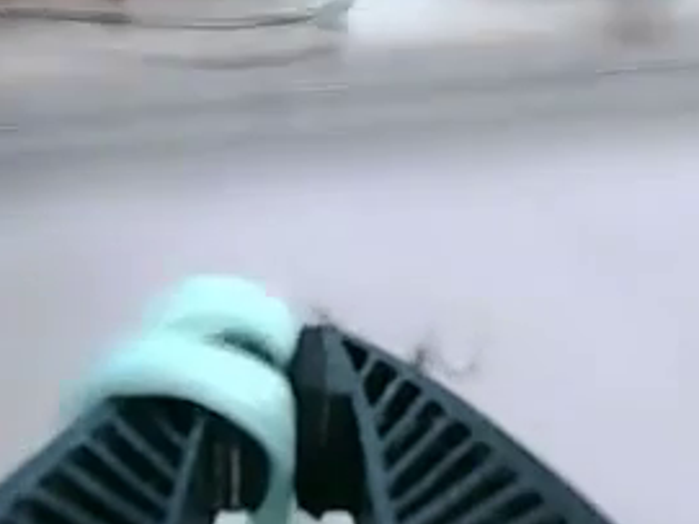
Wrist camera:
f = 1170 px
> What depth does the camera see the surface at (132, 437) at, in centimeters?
Around 11.4 centimeters
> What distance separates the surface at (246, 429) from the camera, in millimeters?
Around 122 millimeters
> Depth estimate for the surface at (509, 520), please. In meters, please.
Around 0.104 meters
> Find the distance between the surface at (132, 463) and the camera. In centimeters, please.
Around 11.3 centimeters
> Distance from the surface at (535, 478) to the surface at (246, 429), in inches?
Around 1.2 inches
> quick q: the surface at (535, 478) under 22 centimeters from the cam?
Yes
